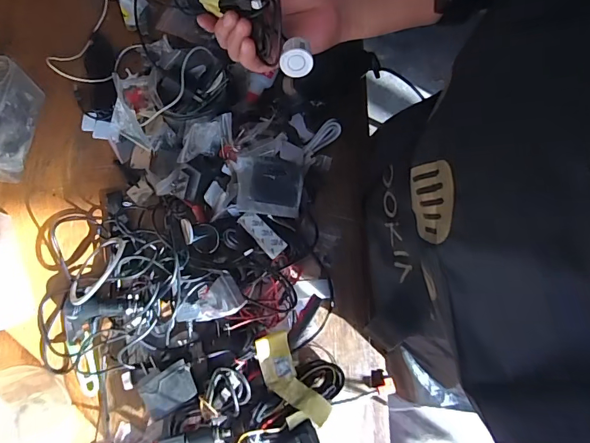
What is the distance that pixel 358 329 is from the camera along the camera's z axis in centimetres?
52.2

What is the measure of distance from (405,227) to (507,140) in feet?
0.51

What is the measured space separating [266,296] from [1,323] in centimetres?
31.6

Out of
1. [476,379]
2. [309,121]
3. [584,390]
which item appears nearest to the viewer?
[584,390]

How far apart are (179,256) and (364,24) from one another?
1.028ft

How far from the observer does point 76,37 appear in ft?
1.94

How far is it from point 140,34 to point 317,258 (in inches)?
15.95

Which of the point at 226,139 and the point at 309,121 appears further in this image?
the point at 309,121

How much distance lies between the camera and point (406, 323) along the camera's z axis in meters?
0.40

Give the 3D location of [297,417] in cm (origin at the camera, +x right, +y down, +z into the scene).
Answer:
(-0.1, 19.2, 44.9)

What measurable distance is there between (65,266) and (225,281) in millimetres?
215

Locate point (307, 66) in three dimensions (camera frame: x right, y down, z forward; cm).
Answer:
(0.9, -11.7, 30.9)

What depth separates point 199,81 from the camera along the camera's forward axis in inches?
21.10

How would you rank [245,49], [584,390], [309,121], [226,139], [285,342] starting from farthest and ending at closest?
[309,121], [226,139], [285,342], [245,49], [584,390]

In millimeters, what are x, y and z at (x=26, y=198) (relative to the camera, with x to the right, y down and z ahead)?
(-354, -31, 522)

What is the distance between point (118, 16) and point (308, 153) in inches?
13.91

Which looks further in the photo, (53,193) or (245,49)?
(53,193)

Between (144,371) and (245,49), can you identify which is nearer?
(245,49)

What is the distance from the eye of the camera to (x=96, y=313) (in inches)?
18.91

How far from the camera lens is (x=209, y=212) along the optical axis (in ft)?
1.72

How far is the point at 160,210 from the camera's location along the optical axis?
509 mm

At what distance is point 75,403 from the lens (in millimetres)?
487

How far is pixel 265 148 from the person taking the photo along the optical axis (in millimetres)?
505
